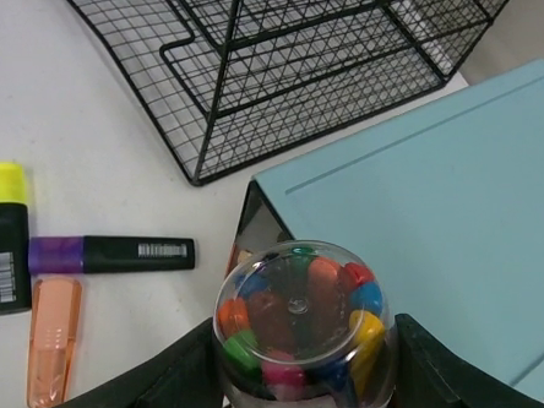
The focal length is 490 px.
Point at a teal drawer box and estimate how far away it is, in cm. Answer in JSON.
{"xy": [506, 228], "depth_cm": 26.0}
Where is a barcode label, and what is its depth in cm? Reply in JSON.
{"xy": [3, 261], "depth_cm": 30.3}
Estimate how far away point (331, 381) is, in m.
0.11
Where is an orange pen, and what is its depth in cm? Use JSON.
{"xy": [58, 293], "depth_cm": 30.5}
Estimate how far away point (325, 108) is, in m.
0.45
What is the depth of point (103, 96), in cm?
38.5
